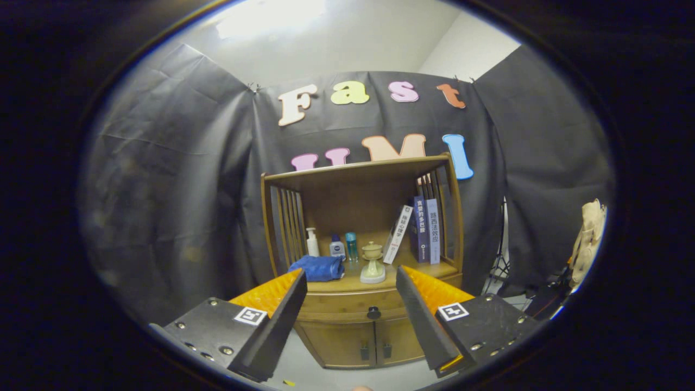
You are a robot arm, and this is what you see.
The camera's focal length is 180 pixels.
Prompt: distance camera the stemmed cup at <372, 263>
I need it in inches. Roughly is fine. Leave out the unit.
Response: 20

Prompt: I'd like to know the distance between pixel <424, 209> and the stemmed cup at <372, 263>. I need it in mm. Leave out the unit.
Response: 263

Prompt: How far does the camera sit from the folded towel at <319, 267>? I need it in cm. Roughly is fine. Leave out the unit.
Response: 51

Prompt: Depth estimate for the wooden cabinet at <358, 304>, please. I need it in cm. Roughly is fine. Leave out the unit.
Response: 41

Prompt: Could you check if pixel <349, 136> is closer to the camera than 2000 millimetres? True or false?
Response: true

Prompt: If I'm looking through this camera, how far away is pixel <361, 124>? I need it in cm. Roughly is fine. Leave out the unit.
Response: 85

